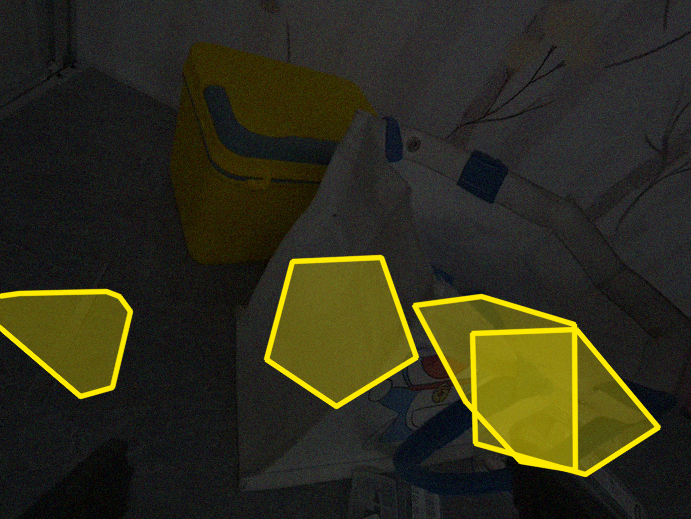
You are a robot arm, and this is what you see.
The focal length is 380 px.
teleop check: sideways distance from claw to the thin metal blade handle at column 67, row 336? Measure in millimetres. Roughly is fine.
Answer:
196 mm to the left
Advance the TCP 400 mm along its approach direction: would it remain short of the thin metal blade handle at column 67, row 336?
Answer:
no
